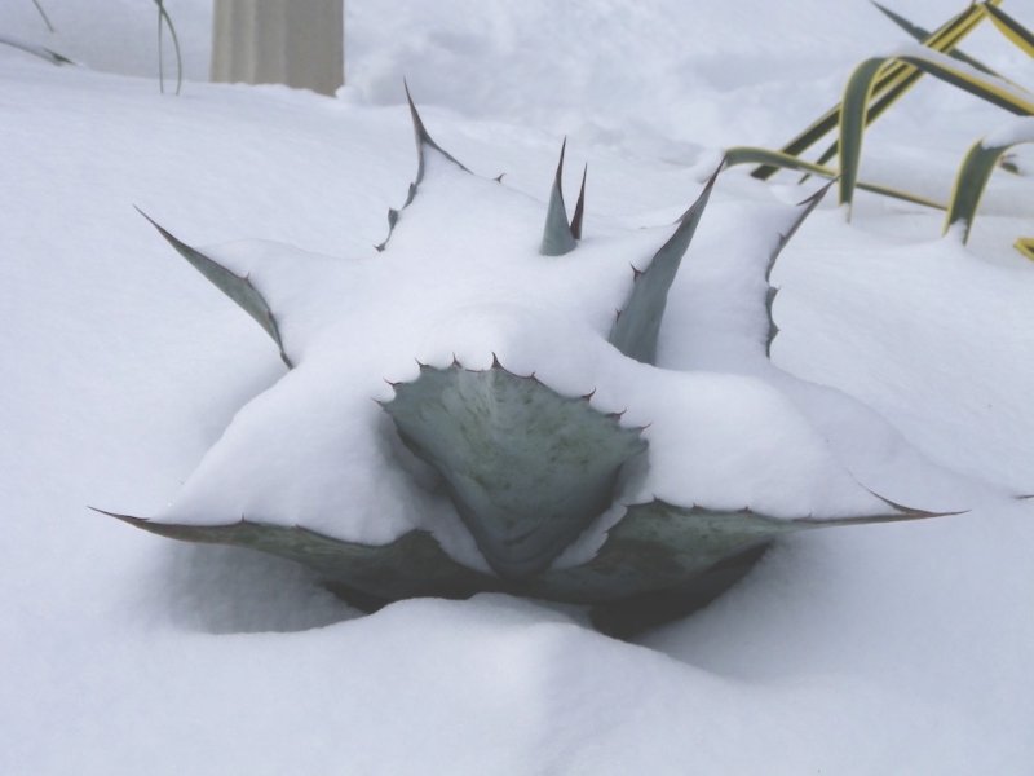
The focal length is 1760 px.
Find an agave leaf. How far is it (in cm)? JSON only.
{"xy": [683, 547], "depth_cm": 109.4}
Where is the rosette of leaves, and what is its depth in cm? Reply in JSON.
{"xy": [484, 418], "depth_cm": 104.1}
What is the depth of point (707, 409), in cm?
111.1
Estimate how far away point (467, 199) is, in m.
1.345
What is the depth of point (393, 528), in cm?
108.8
